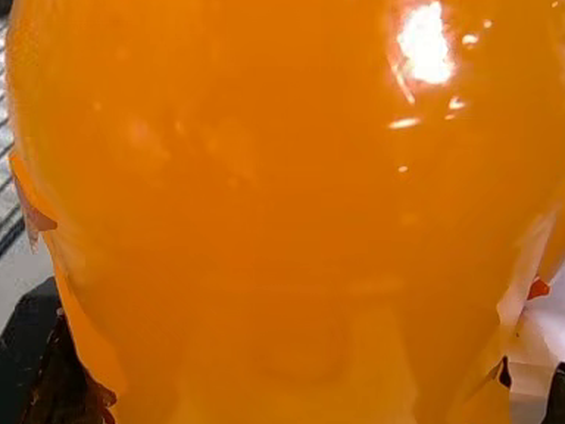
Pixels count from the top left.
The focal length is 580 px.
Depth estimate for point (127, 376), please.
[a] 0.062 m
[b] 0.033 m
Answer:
[a]
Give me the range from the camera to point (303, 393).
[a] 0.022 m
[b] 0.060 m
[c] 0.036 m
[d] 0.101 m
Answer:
[b]
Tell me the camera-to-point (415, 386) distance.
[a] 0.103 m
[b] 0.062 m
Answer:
[b]
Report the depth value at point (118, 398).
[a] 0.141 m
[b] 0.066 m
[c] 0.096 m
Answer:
[b]
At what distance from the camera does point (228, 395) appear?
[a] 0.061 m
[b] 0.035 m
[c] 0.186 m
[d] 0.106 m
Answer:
[a]
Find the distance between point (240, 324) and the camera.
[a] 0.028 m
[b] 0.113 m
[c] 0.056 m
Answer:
[c]
